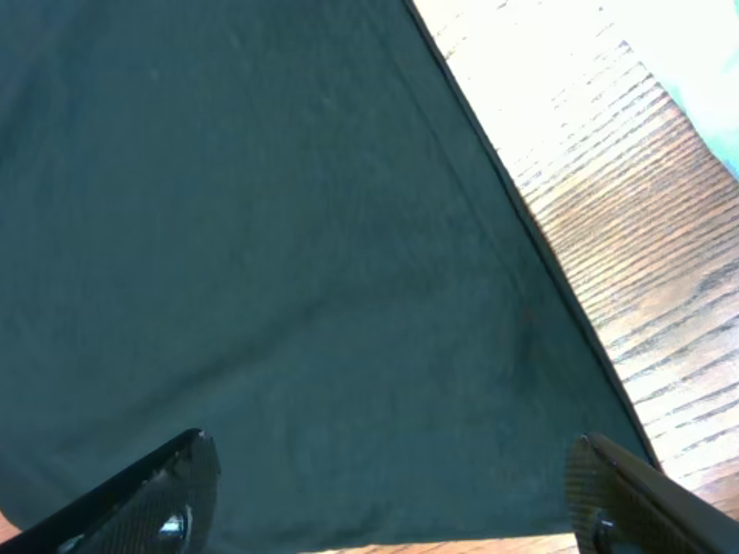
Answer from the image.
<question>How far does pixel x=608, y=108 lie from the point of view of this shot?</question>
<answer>The camera is 18.7 cm from pixel x=608, y=108.</answer>
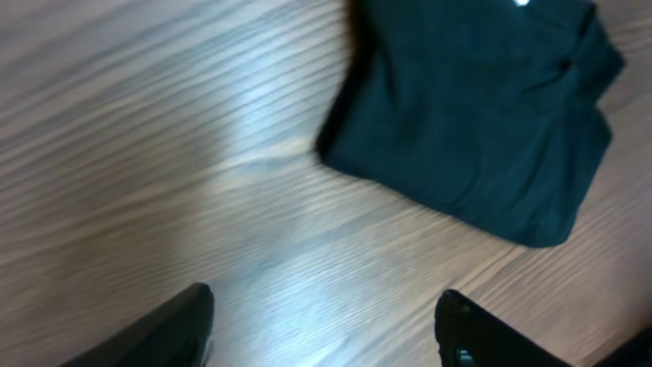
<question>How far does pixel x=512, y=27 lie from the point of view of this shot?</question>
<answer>The camera is 26.7 cm from pixel x=512, y=27.</answer>
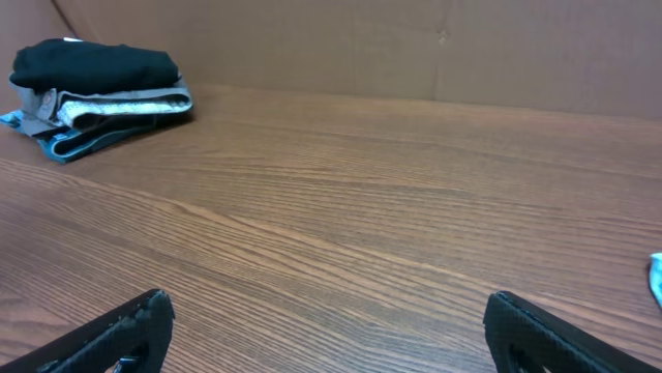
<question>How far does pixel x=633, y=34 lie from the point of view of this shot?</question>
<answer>The camera is 44.3 cm from pixel x=633, y=34.</answer>
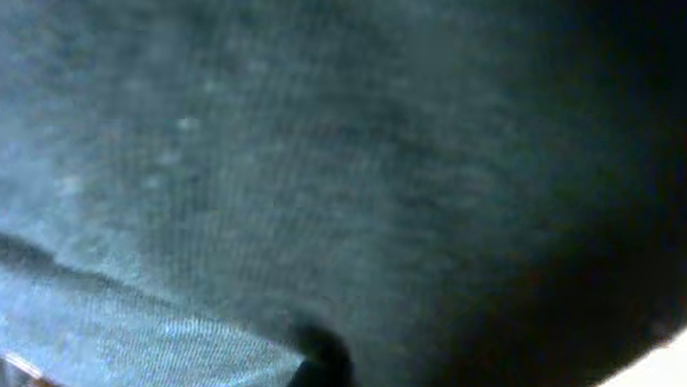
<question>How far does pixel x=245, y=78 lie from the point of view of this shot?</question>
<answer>The camera is 7.9 cm from pixel x=245, y=78.</answer>
